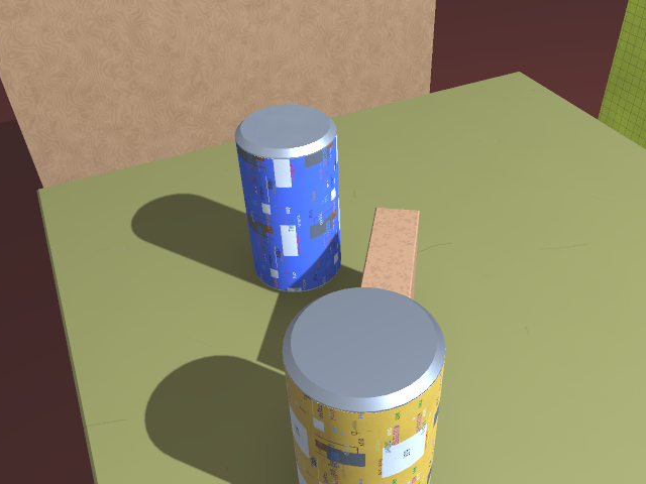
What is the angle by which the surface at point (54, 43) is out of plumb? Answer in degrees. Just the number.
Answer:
0
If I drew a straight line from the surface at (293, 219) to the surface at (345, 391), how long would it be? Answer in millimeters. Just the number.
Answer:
178
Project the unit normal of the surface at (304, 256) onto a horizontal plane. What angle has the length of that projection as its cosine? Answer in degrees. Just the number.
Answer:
0
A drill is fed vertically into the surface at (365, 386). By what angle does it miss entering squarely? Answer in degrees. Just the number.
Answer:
0
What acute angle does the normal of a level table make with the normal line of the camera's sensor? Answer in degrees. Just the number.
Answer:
51
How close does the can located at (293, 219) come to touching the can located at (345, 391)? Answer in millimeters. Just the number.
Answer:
109
